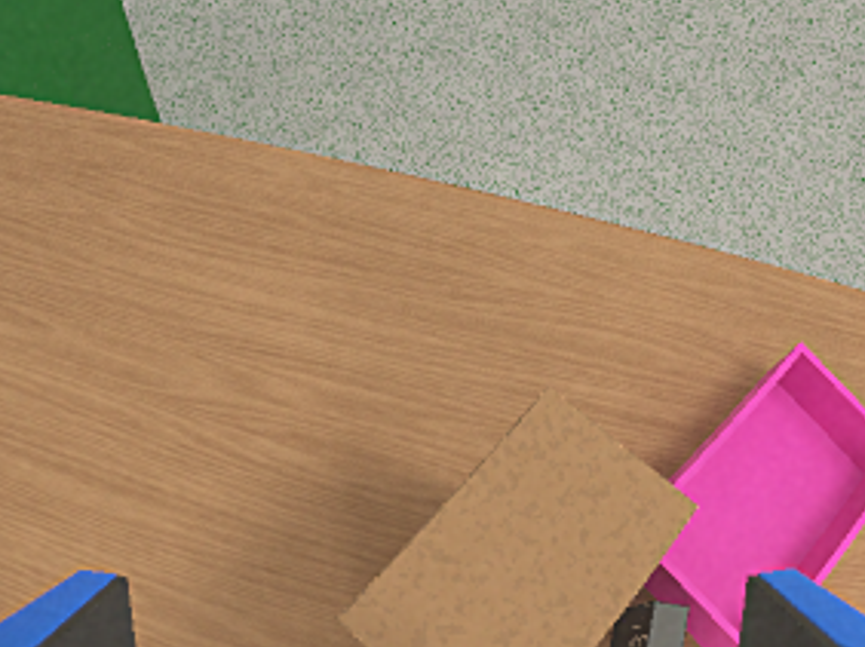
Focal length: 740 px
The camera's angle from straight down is 26°.
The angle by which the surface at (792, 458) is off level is 0°.
